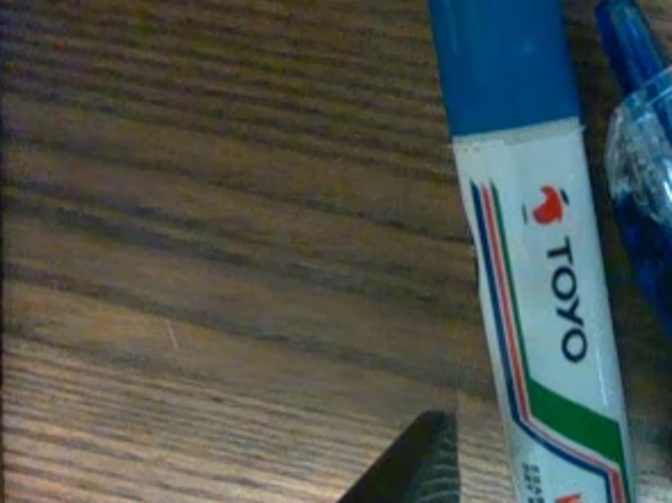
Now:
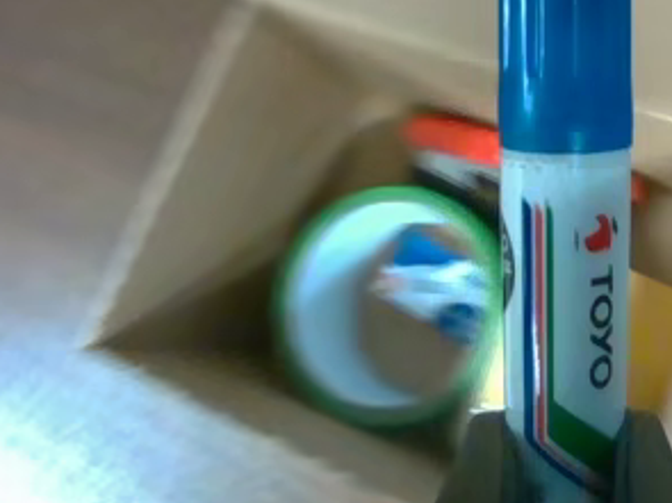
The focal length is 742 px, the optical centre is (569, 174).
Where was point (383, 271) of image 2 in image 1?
out of view
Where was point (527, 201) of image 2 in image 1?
moved
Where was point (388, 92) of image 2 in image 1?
out of view
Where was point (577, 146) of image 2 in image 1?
moved
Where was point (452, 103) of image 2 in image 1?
out of view
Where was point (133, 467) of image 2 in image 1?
out of view
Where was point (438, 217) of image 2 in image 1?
out of view
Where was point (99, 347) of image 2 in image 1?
out of view
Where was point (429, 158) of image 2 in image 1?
out of view
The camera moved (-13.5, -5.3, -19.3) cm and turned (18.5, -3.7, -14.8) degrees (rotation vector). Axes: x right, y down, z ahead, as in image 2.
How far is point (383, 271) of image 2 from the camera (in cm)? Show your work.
In image 1: out of view, so can't triangulate
Depth by eye ≈ 32.1 cm
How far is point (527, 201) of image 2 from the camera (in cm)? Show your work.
In image 1: it moved, so can't triangulate
Depth by eye ≈ 7.9 cm
